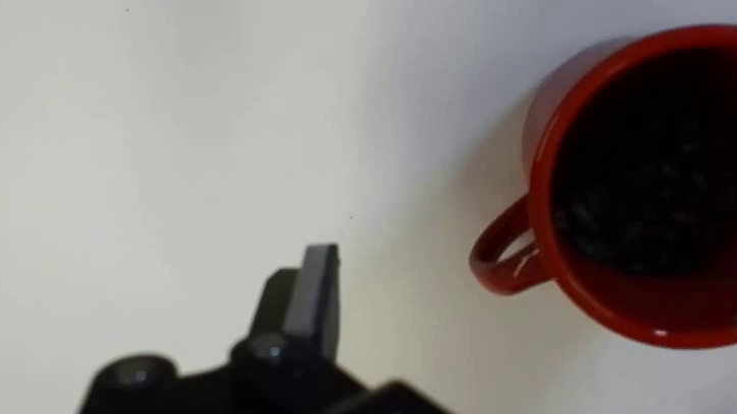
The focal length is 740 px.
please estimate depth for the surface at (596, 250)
10.3 inches
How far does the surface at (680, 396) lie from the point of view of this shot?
12.1 inches
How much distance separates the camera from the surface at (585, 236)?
10.3 inches
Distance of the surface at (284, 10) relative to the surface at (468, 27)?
2.7 inches
